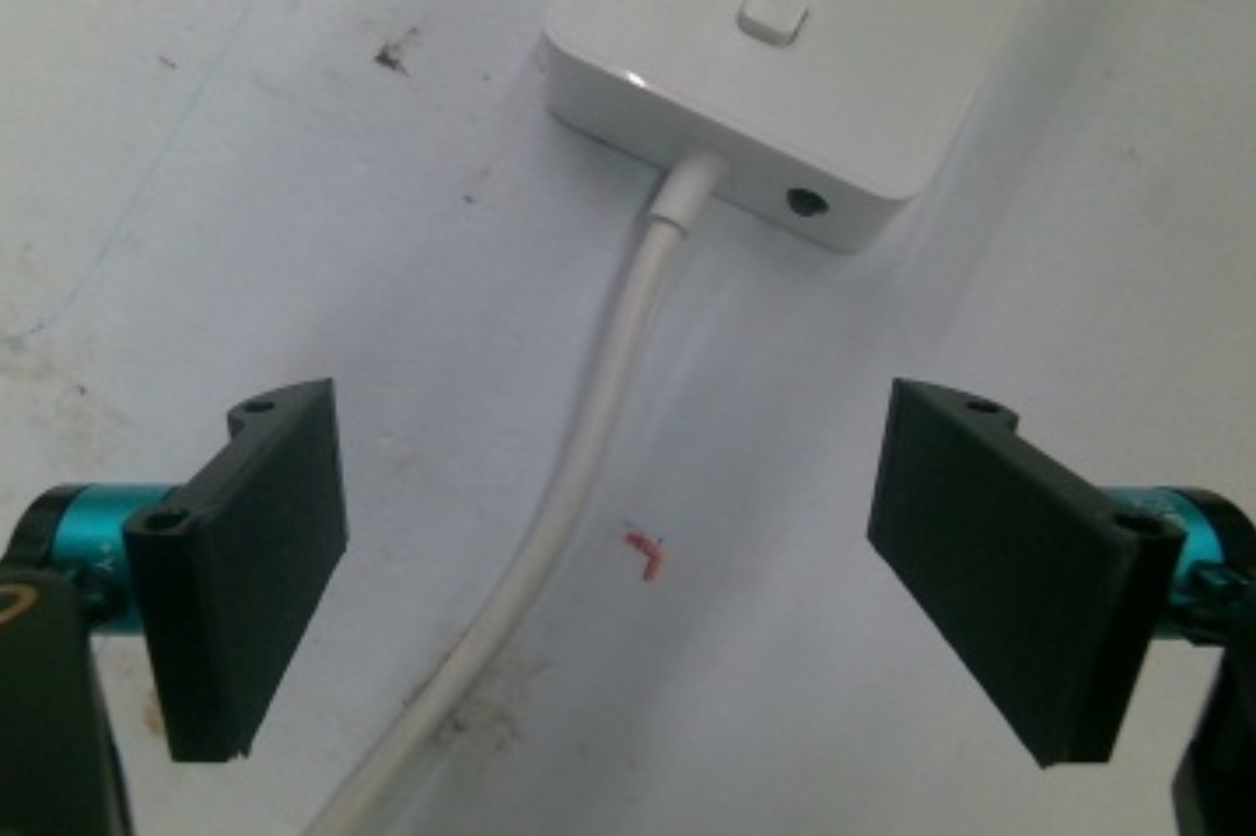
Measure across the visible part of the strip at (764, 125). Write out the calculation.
True size ≈ 8.1 cm
Endpoints: (575, 125), (956, 125)
Apparent size = 956 - 575 = 381 px
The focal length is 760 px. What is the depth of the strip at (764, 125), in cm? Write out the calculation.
Distance from the camera = focal length * true size / apparent size = 760 * 8.1 / 381 = 16.2 cm
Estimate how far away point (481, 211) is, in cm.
18.3
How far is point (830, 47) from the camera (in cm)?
15.2
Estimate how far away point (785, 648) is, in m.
0.17
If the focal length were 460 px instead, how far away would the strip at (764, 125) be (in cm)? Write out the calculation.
Distance from the camera = focal length * true size / apparent size = 460 * 8.1 / 381 = 9.8 cm
